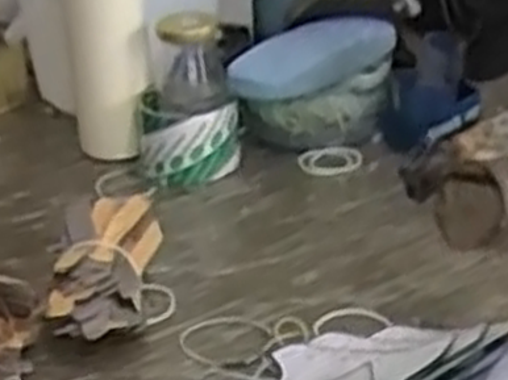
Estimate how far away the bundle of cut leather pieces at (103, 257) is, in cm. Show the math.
Edge pixels: (128, 196), (91, 342)
Real size ≈ 10.1 cm
Apparent size = sqrt((128 - 91)^2 + (342 - 196)^2) = 151 px
Focal length ≈ 1050 px
Depth = focal length * real size / apparent size = 1050 * 10.1 / 151 = 70.2 cm
